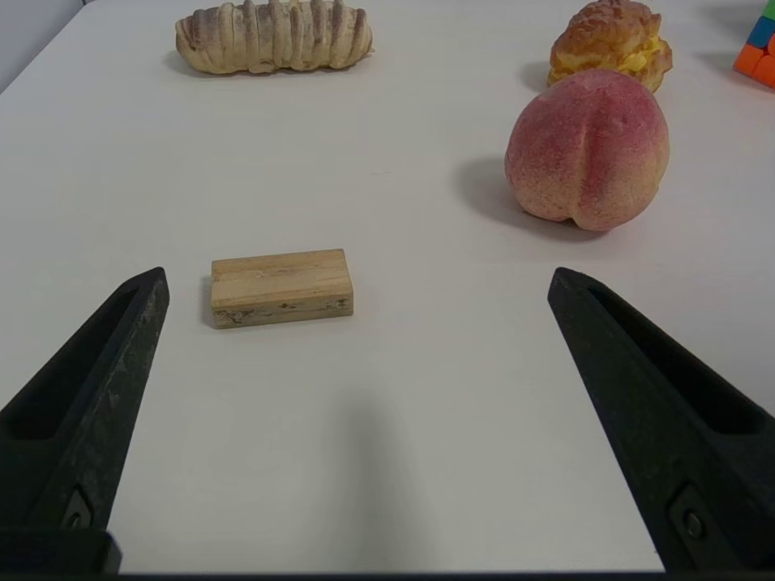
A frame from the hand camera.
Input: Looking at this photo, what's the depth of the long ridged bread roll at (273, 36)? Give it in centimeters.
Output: Maybe 39.3 centimeters.
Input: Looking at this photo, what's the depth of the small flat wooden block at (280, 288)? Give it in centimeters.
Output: 22.6 centimeters or so.
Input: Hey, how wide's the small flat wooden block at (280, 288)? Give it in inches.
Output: That'd be about 1.2 inches.
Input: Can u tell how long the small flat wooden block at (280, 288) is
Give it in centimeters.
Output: I'd put the small flat wooden block at (280, 288) at 6.1 centimeters.
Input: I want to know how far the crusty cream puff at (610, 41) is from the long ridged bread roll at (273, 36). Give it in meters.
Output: They're about 0.232 meters apart.
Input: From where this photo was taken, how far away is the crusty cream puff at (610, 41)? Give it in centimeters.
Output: Looks like 33.9 centimeters.
